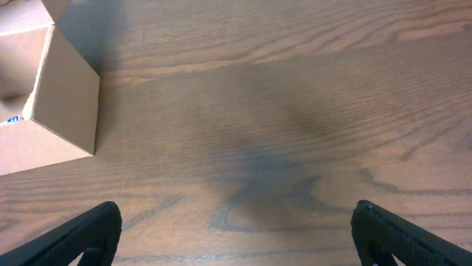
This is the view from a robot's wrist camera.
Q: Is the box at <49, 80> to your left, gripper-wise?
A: Yes.
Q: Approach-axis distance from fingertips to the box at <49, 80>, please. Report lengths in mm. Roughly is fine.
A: About 182 mm.
